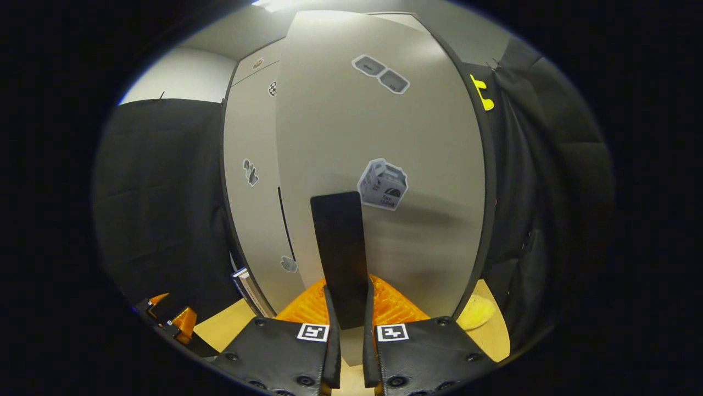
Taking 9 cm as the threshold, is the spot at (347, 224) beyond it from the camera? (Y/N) Y
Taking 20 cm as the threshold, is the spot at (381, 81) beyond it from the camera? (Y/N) N
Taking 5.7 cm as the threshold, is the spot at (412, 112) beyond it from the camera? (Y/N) Y
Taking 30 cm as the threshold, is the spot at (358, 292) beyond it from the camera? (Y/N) N
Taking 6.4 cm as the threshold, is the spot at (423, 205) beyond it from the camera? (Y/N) Y
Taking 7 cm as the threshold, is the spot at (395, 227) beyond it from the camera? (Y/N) Y
